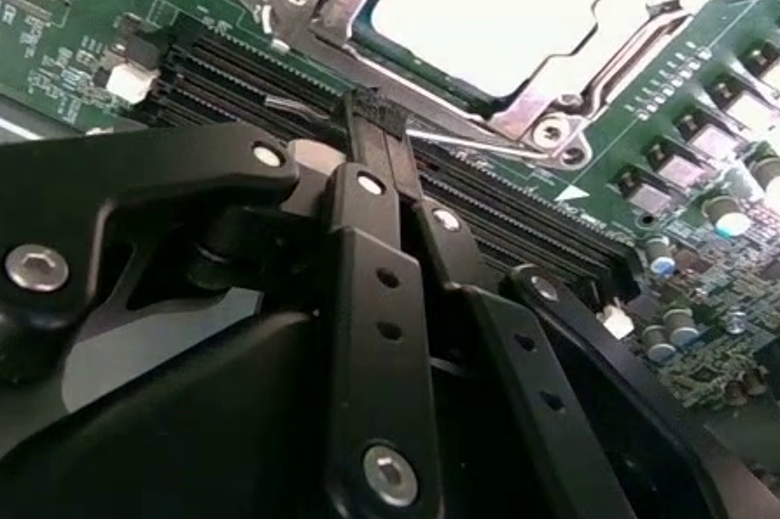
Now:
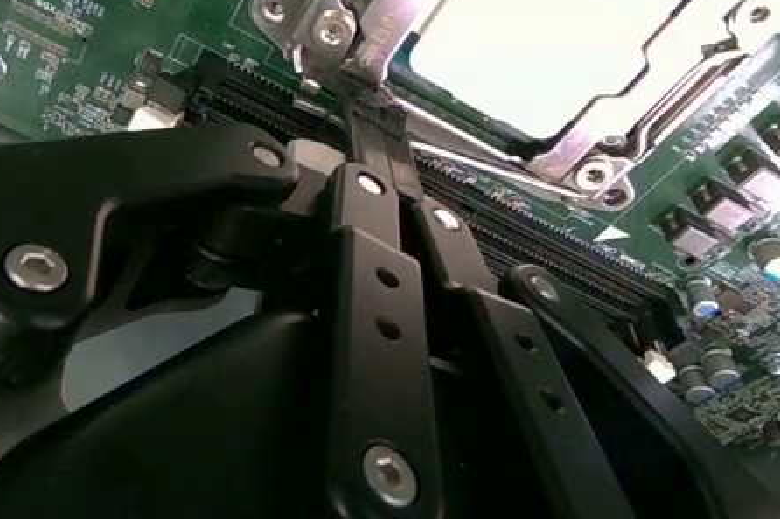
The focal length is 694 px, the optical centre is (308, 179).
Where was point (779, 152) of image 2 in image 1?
[725, 110]
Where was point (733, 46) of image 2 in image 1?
[677, 6]
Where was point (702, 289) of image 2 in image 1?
[660, 247]
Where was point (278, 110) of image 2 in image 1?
[251, 71]
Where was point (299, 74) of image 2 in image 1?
[269, 35]
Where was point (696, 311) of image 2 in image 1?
[654, 268]
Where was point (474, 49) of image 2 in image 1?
[432, 9]
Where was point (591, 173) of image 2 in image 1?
[548, 131]
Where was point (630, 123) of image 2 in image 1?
[584, 82]
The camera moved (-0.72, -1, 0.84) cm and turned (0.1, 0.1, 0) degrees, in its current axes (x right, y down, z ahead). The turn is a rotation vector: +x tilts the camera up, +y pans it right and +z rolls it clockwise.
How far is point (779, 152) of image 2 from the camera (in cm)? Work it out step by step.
Same point in image 1: (725, 110)
Lens distortion: small
Corrected for the turn = (725, 110) rotated by (-0.1, -0.1, 0) degrees = (723, 111)
Shift in x = 723 - 779 = -56 px
Pixels from centre = 723 - 308 = 415 px
Depth = (focal length * move right - pixels from centre * move ahead) / shift = (694 * (-0.72) - 415 * 0.84) / (-56) = (-499.68 - 348.6) / (-56) = -848.28 / (-56) = 15.1 cm
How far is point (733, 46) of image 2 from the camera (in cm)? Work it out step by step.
Same point in image 1: (677, 6)
Lens distortion: small
Corrected for the turn = (677, 6) rotated by (-0.1, -0.1, 0) degrees = (675, 7)
Shift in x = 675 - 733 = -58 px
Pixels from centre = 675 - 308 = 367 px
Depth = (focal length * move right - pixels from centre * move ahead) / shift = (694 * (-0.72) - 367 * 0.84) / (-58) = (-499.68 - 308.28) / (-58) = -807.96 / (-58) = 13.9 cm
